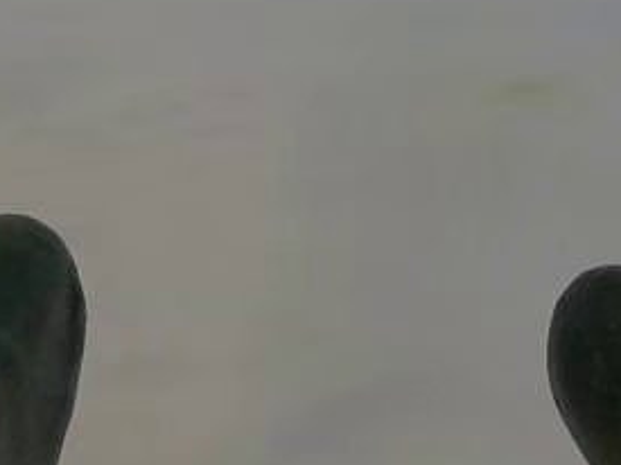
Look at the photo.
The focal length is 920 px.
pixel (10,441) observed depth (inches)	2.9
estimated depth of pixel (39,375) (inches)	3.2
pixel (466,46) depth (inches)	12.6
camera-to-pixel (525,89) distance (inches)	13.0
direct distance pixel (608,461)–pixel (466,46) (inches)	9.6
distance between pixel (10,441) and pixel (525,89) (inches)	11.2
